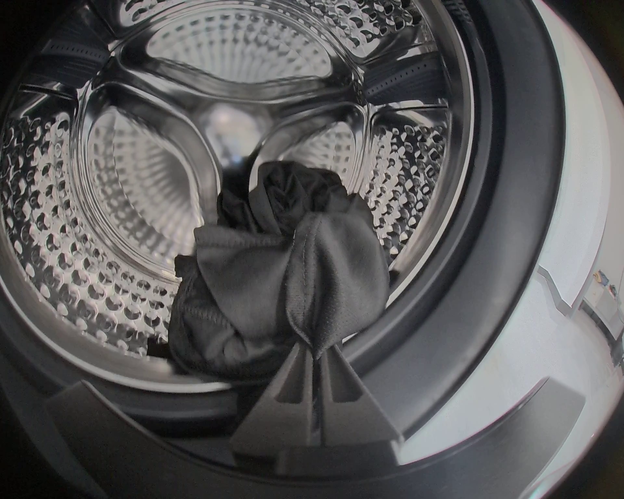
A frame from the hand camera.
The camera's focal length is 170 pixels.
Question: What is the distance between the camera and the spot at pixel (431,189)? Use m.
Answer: 0.203 m

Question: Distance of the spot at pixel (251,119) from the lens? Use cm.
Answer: 17.4 cm

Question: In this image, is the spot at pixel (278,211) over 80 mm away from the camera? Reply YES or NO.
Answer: YES

